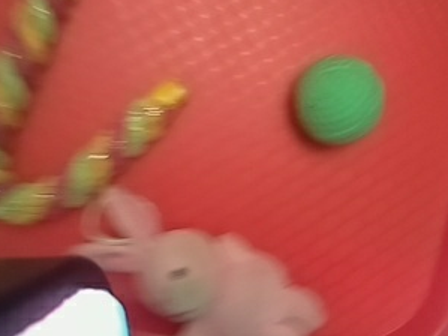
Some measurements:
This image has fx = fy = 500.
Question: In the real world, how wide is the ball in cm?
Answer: 4.1 centimetres.

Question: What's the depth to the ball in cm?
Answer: 22.2 centimetres.

